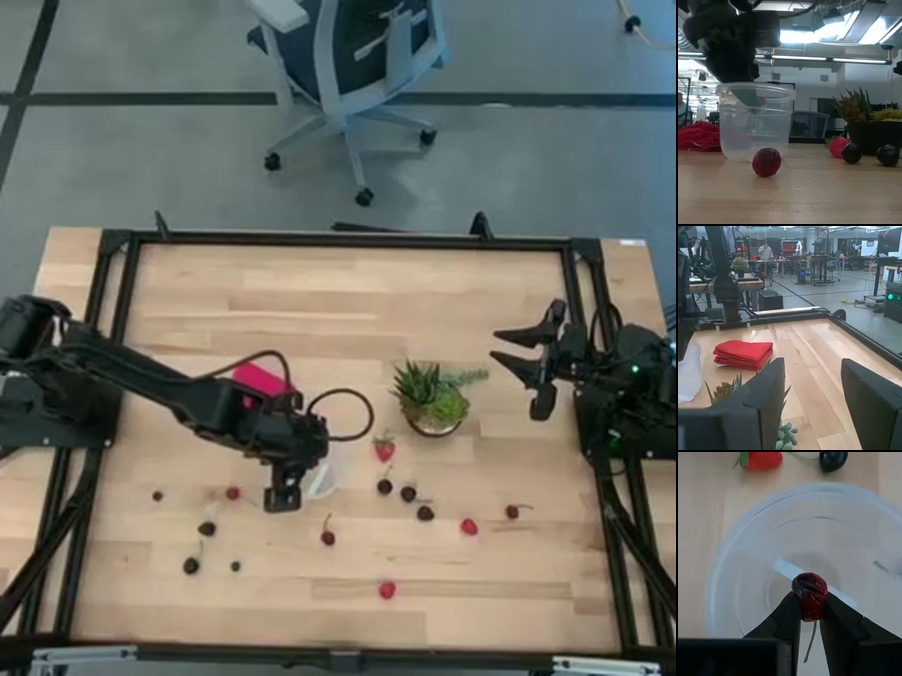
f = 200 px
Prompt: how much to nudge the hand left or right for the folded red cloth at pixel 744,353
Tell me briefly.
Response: Around 5.3 inches left.

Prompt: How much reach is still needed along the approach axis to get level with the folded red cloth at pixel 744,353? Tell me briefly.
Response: Estimated 13.6 inches.

